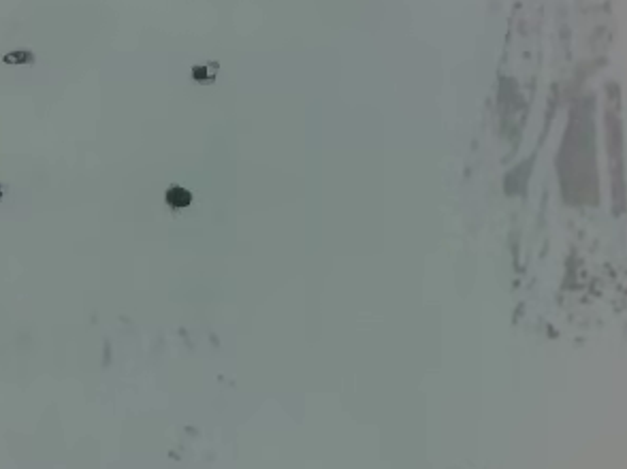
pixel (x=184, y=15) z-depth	0.53 metres
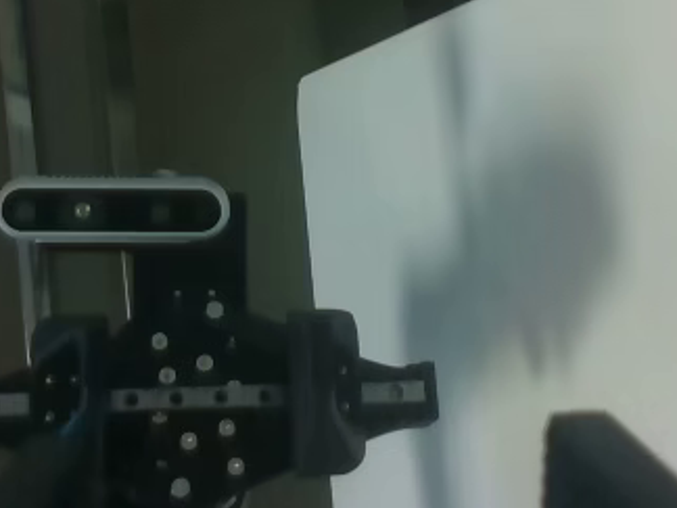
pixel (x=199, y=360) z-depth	0.33 metres
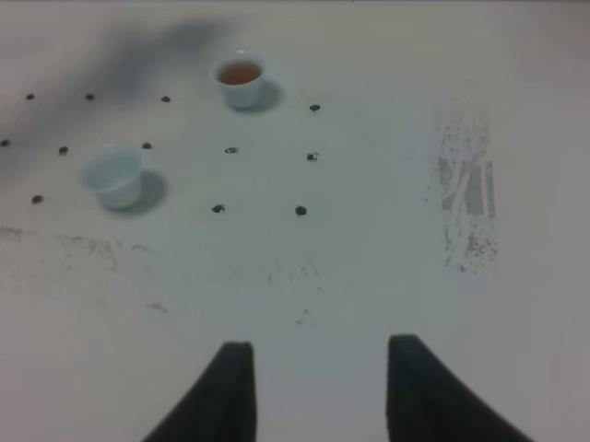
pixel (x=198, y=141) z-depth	0.54 metres
